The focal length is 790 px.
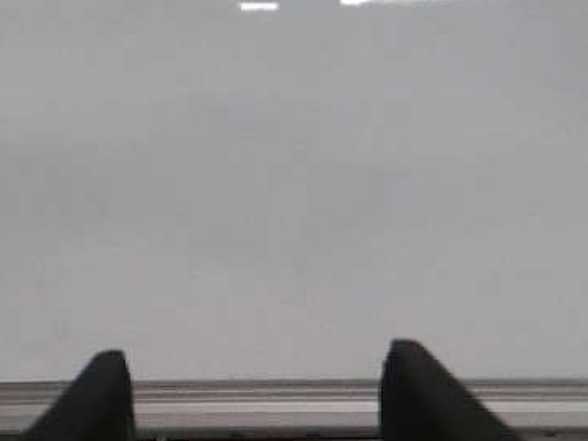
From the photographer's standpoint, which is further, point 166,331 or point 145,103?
point 166,331

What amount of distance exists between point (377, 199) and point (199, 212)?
0.060 meters

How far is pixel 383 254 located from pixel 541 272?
53mm

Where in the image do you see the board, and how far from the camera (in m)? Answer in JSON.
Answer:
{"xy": [223, 139], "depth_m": 0.261}

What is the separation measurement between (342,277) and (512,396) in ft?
0.246

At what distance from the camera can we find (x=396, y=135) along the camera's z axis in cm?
25.9

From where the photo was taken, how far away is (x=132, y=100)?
0.257 m

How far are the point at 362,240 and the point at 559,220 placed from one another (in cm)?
6.5

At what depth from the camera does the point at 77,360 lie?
0.958ft

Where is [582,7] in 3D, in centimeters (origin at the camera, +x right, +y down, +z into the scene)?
(8.7, -6.4, 24.3)

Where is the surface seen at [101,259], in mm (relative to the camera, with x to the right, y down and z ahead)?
(-67, 14, 278)

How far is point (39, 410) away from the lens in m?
0.295

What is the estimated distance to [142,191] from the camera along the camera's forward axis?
0.879ft

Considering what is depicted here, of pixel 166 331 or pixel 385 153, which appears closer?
pixel 385 153

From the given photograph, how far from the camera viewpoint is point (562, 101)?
0.833 feet

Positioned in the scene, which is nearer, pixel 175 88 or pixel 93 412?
pixel 93 412

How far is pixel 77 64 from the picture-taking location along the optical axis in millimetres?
253

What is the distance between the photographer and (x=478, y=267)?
0.275m
